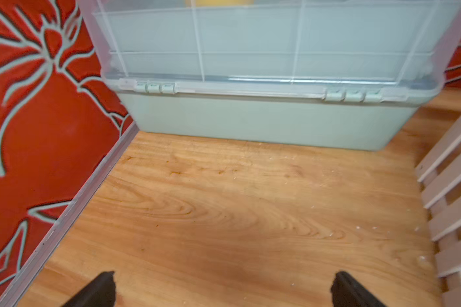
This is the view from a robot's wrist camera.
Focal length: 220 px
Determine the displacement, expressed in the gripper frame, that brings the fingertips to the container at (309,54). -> 9.8 cm to the right, 7.2 cm up and 20.1 cm forward
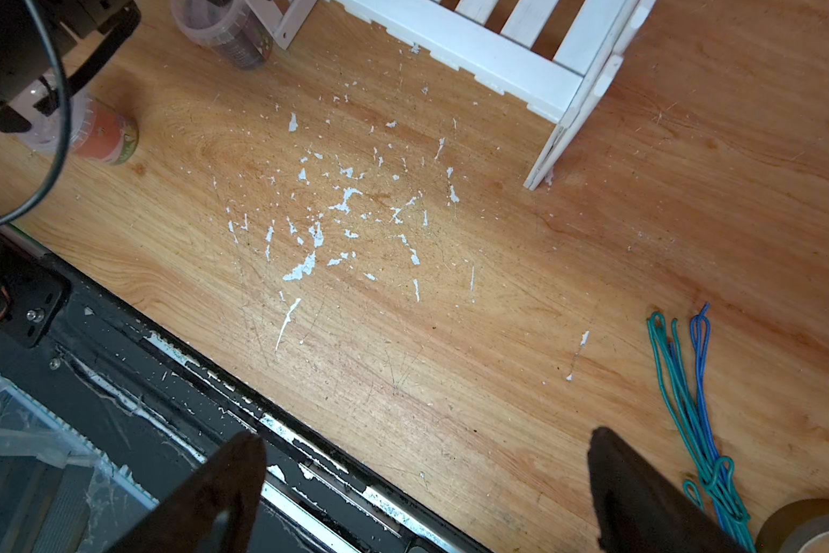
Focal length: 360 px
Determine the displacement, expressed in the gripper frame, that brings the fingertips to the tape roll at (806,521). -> 27.4 cm to the right, 19.3 cm down and 8.8 cm forward
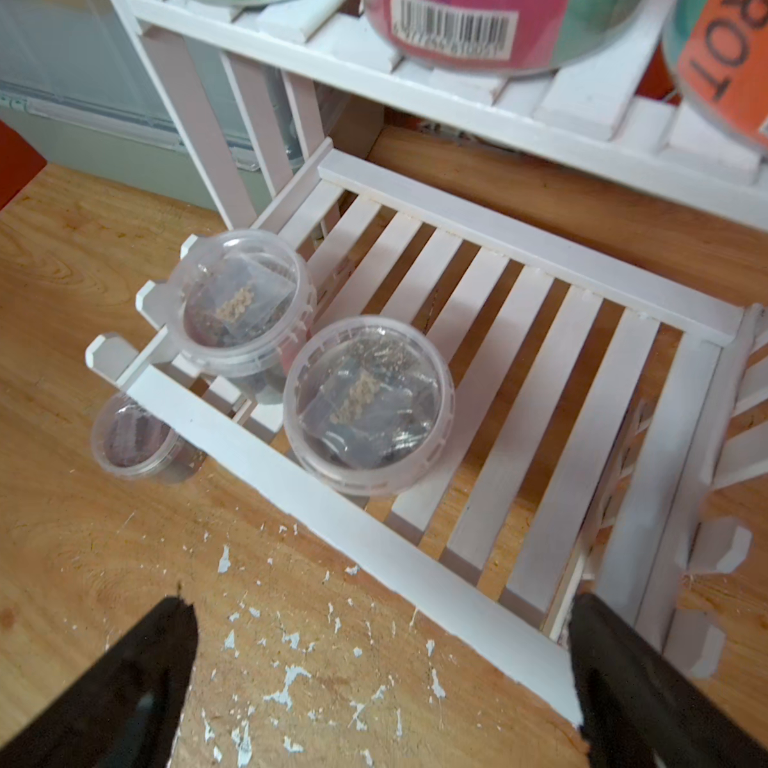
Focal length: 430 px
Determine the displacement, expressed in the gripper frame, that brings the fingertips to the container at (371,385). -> 0.4 cm to the left, 0.4 cm up and 9.5 cm forward
